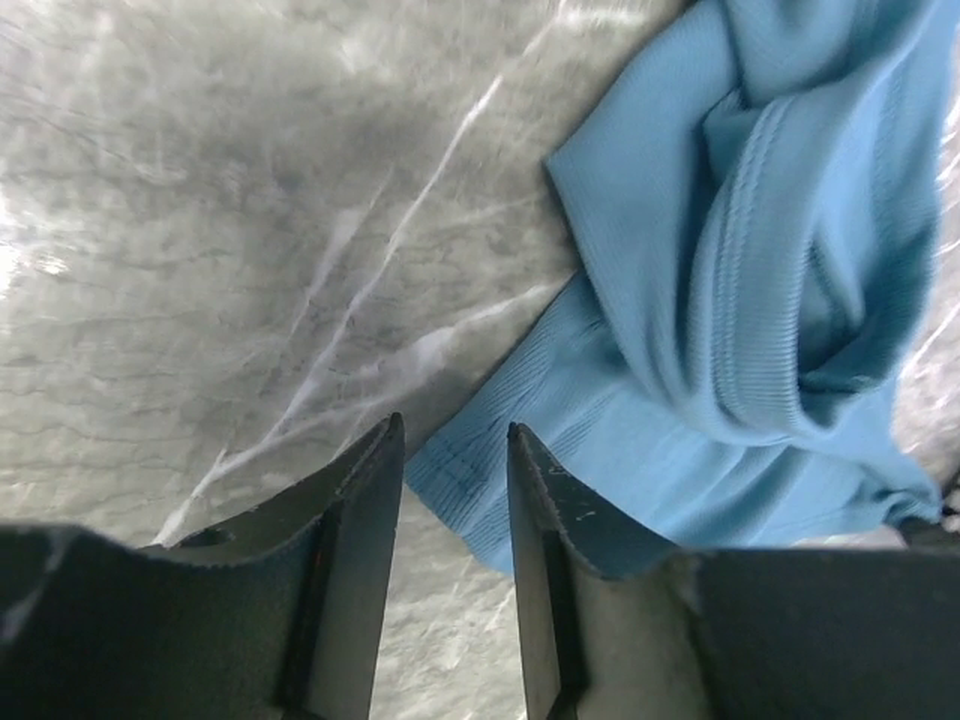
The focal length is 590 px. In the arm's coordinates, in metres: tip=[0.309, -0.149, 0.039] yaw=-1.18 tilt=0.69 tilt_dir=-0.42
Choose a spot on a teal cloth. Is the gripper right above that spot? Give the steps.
Teal cloth: at (747, 180)
Going straight down, the gripper lands at: (409, 389)
Gap right in the picture: about 0.077 m
Gap up in the picture: about 0.059 m
Picture right, in the arm's axes = (cos(yaw), sin(yaw)) = (cos(-1.18), sin(-1.18)) = (0.381, -0.925)
Picture up, in the arm's axes = (-sin(yaw), cos(yaw)) = (0.925, 0.381)
Move = gap right * picture right + gap up * picture up = 0.077 * (0.381, -0.925) + 0.059 * (0.925, 0.381) = (0.084, -0.049) m
Goal = tip + move = (0.309, -0.149) + (0.084, -0.049) = (0.393, -0.198) m
Length of the move = sqrt(0.084^2 + (-0.049)^2) = 0.097 m
Lined up (within 0.02 m)? 0.097 >= 0.02, so no
